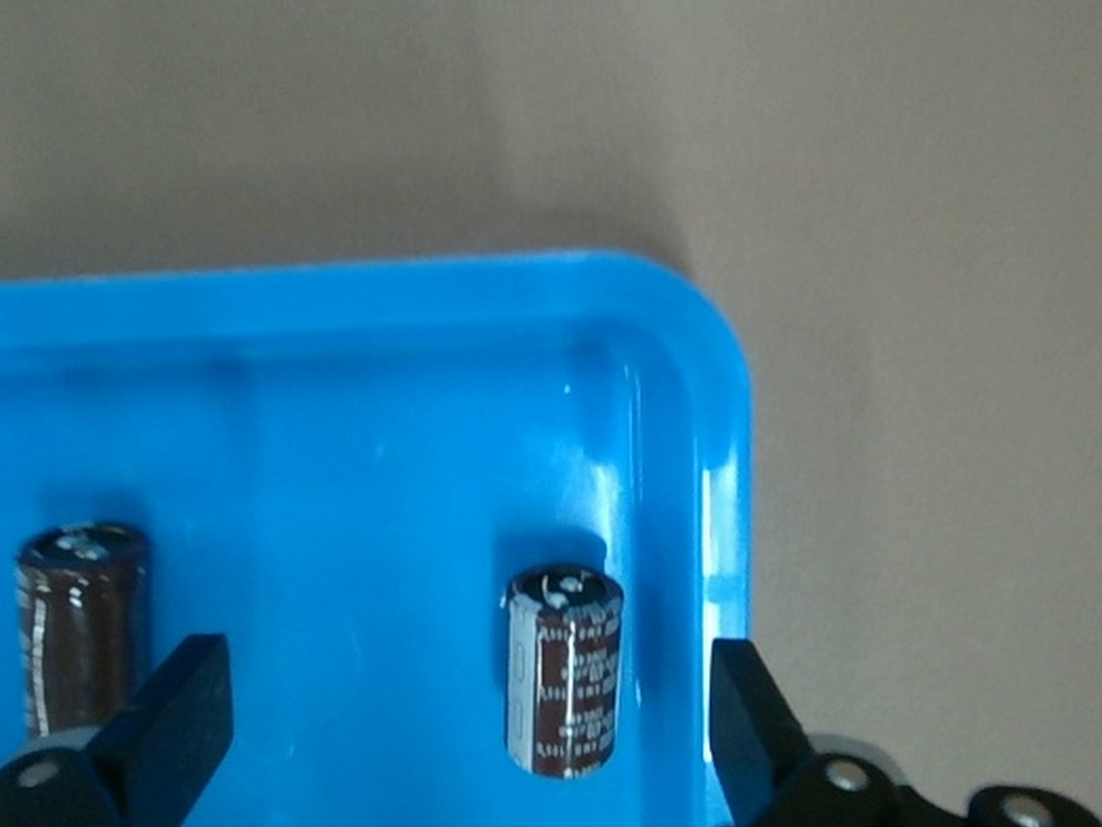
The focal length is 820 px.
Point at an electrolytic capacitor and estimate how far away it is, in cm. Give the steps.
Pixel: (565, 670)
Edges: (563, 565), (563, 777)
Size in pixels = 777 - 565 = 212 px
Actual size ≈ 5.2 cm
Depth = focal length * actual size / size in pixels = 820 * 5.2 / 212 = 20.1 cm
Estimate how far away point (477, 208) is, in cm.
20.4
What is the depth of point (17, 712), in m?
0.231
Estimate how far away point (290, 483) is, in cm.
21.7
